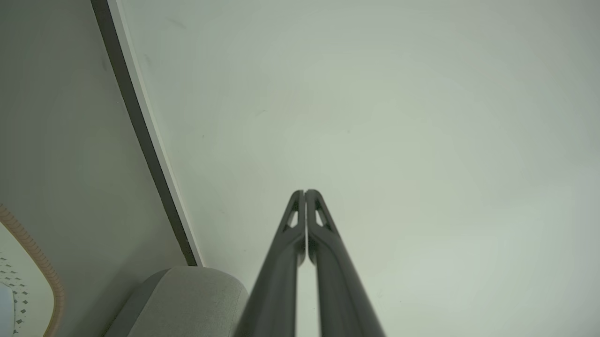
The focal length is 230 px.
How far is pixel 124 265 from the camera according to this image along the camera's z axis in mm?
622

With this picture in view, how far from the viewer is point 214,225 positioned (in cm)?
83.3

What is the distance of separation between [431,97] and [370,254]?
59.2 centimetres

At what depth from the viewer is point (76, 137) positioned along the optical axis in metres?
0.478

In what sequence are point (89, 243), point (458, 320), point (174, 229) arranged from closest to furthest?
point (89, 243) → point (174, 229) → point (458, 320)

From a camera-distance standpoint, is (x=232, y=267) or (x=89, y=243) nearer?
(x=89, y=243)

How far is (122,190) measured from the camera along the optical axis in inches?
24.05

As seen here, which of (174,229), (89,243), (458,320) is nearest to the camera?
(89,243)

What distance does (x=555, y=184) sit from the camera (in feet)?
2.260

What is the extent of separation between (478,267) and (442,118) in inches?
27.50

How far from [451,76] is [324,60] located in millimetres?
317

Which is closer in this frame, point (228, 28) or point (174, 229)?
point (228, 28)

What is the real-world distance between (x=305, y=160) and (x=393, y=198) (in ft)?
1.043

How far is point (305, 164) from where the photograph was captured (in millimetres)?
690

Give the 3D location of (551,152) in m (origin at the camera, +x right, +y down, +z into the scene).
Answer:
(0.741, -0.078, 0.635)

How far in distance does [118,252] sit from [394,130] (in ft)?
2.708

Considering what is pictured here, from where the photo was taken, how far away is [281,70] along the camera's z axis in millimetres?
557

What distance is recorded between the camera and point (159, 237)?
77.5 centimetres

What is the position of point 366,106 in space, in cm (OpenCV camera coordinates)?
(17.4, -19.1, 59.9)

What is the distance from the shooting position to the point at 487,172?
0.680 meters

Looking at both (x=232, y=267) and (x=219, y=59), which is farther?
(x=232, y=267)

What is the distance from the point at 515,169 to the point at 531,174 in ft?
0.196

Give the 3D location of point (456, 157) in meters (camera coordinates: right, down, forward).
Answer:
(0.460, -0.064, 0.661)
